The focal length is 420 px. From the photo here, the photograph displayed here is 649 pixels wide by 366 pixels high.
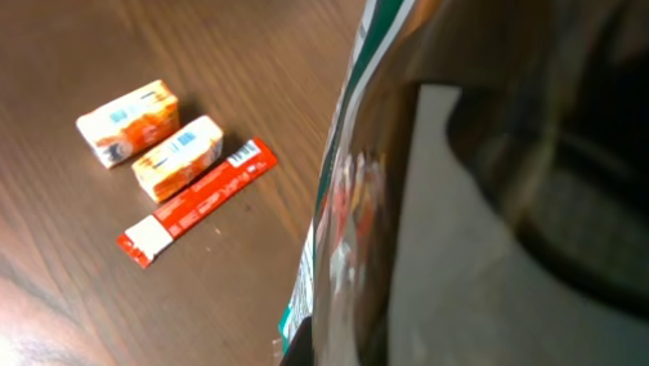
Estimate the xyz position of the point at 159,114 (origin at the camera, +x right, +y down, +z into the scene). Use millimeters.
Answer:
(-137, -57, 352)

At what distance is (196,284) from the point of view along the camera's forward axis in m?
0.358

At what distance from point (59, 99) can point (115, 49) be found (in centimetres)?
7.2

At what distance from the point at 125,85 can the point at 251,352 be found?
0.899ft

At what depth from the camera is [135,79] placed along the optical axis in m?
0.409

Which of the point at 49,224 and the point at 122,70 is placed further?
the point at 122,70

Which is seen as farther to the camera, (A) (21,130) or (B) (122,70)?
(B) (122,70)

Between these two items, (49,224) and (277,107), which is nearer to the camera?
(49,224)

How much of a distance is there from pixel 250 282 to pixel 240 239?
0.041 meters

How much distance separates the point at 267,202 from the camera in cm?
39.9

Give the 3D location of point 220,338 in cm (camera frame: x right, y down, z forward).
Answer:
(-8.6, 13.0, 34.7)

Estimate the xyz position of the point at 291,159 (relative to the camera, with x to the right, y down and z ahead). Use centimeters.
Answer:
(-3.2, -2.4, 42.2)

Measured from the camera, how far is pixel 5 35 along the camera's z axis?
392 millimetres

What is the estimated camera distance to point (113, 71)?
406mm

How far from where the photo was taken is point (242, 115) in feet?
1.394

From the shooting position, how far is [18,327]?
31.5 centimetres

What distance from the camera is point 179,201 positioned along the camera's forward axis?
0.369 meters

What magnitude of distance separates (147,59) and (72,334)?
258mm

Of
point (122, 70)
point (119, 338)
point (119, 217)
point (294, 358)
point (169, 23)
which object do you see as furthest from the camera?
point (169, 23)

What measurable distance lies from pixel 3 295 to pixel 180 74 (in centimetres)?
24.3

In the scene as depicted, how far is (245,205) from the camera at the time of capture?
0.393 metres

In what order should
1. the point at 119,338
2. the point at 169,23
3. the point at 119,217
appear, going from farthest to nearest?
1. the point at 169,23
2. the point at 119,217
3. the point at 119,338

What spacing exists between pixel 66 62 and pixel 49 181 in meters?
0.118
